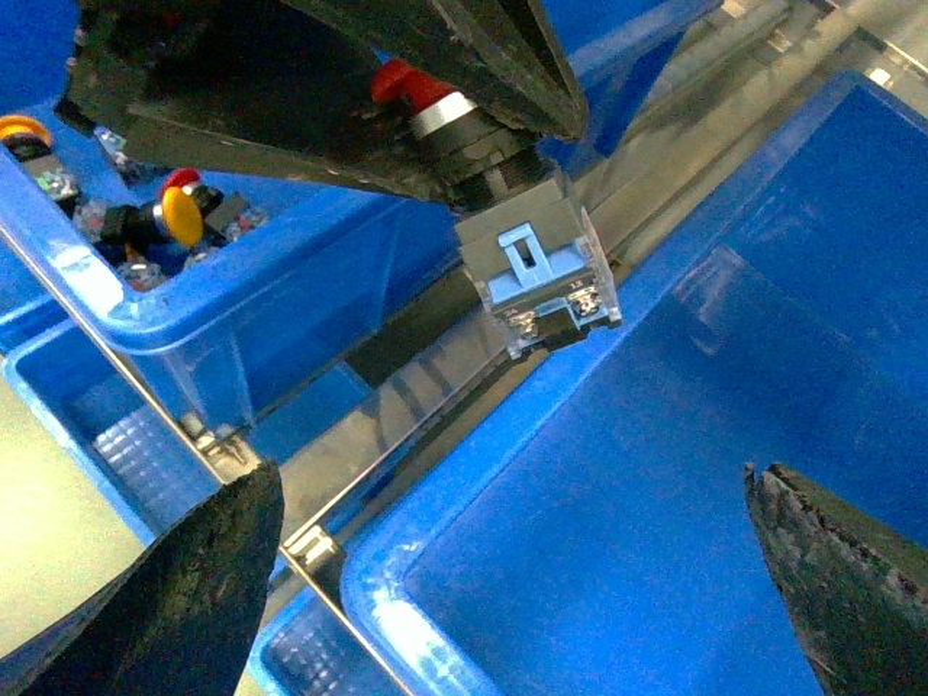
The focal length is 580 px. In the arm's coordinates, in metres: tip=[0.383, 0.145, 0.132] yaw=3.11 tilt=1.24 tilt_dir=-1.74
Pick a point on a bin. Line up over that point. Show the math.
Bin: pixel (574, 554)
Where the gripper would land: (358, 628)
Offset right in the image ≈ 0.161 m
Offset up in the image ≈ 0.088 m
Image right, in the arm's axes = (cos(yaw), sin(yaw)) = (cos(3.11), sin(3.11)) = (-1.000, 0.032)
Image up, in the arm's axes = (-sin(yaw), cos(yaw)) = (-0.032, -1.000)
Move = offset right · image right + offset up · image up = 0.161 · (-1.000, 0.032) + 0.088 · (-0.032, -1.000) = (-0.164, -0.083) m
Goal = tip + move = (0.383, 0.145) + (-0.164, -0.083) = (0.219, 0.062) m
Length of the move = √((-0.164)² + (-0.083)²) = 0.184 m
Lined up to begin with (within 0.02 m)? 0.184 ≥ 0.02, so no
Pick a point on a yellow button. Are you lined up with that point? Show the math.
Yellow button: pixel (181, 216)
Where the gripper would land: (358, 628)
Offset right in the image ≈ -0.127 m
Offset up in the image ≈ 0.265 m
Image right, in the arm's axes = (cos(yaw), sin(yaw)) = (cos(3.11), sin(3.11)) = (-1.000, 0.032)
Image up, in the arm's axes = (-sin(yaw), cos(yaw)) = (-0.032, -1.000)
Move = offset right · image right + offset up · image up = -0.127 · (-1.000, 0.032) + 0.265 · (-0.032, -1.000) = (0.119, -0.269) m
Goal = tip + move = (0.383, 0.145) + (0.119, -0.269) = (0.502, -0.124) m
Length of the move = √(0.119² + (-0.269)²) = 0.294 m
Lined up (within 0.02 m)? 0.294 ≥ 0.02, so no
